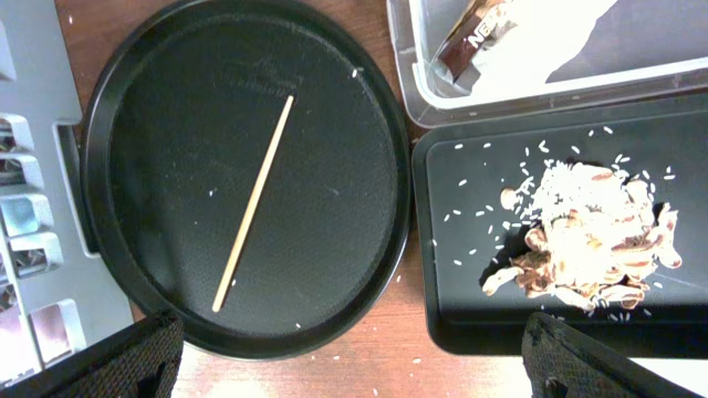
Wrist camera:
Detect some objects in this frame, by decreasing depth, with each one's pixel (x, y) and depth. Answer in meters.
1. wooden stick: [228, 274], 0.383 m
2. round black tray: [179, 125], 0.377 m
3. gray plastic organizer: [47, 258], 0.357 m
4. rectangular black tray: [460, 173], 0.315 m
5. crumpled beige material pile: [587, 257], 0.285 m
6. brown wrapper: [480, 18], 0.265 m
7. white plastic bag: [535, 38], 0.262 m

